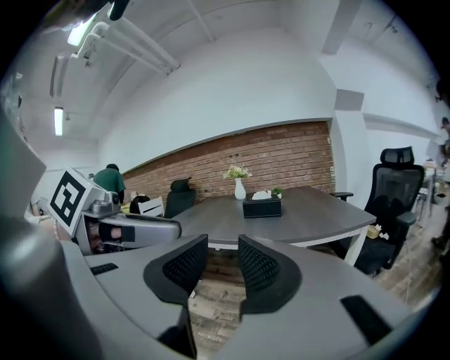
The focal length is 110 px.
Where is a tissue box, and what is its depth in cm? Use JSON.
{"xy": [266, 208], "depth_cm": 52.8}
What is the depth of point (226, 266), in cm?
100.1
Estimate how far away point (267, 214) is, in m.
0.530
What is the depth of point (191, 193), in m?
1.085
